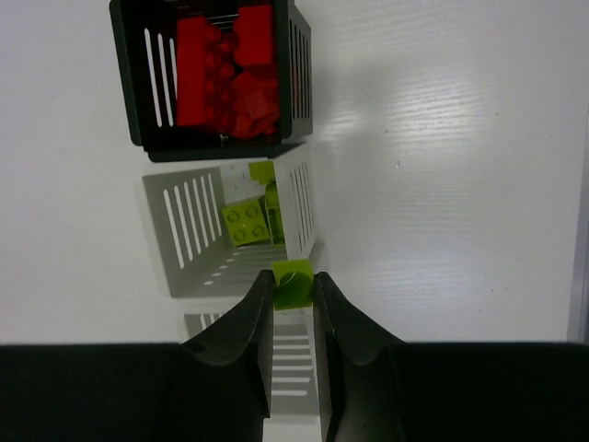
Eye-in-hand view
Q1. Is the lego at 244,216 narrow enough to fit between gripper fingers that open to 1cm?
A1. No.

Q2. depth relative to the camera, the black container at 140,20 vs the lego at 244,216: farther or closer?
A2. Closer.

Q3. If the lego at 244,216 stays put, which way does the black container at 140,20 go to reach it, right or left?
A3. Right.

